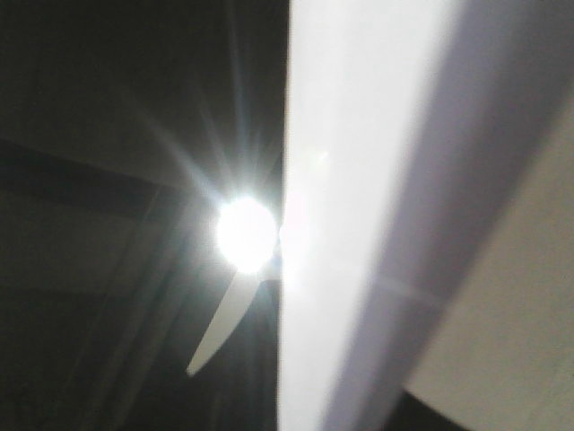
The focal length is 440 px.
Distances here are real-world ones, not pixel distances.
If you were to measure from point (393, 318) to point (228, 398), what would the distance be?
1.10 inches

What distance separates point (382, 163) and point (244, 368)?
4.7cm

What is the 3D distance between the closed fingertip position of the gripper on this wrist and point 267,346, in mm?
35

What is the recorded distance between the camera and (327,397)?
0.218 ft

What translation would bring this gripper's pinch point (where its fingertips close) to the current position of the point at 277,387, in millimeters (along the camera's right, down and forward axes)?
(-2, 2, -43)

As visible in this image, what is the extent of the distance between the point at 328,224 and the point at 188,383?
0.117 ft

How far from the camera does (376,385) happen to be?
7.1cm

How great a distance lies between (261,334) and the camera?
8.8 cm

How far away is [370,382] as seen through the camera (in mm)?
72

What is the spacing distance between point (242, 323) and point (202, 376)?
2.0cm

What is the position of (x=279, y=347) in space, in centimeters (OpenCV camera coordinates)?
(-0.1, 3.1, 9.5)

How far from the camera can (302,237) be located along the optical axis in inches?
2.37

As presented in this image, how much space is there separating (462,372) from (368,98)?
654 mm

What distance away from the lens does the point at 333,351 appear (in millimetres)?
82

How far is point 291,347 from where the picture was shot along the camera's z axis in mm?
106

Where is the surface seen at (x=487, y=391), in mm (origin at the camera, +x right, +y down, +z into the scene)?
(259, 244, 574)

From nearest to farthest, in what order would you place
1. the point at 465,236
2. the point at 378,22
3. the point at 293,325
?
the point at 378,22
the point at 465,236
the point at 293,325

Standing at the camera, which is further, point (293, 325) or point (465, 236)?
point (293, 325)

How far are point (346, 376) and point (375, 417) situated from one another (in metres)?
0.012

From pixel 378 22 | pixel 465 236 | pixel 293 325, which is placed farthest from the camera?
pixel 293 325

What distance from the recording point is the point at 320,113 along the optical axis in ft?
0.172

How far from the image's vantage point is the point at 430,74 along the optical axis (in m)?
0.041

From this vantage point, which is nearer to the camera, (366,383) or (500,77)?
(500,77)

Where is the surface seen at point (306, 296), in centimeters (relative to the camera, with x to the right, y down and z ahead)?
(0.5, 2.3, 10.4)
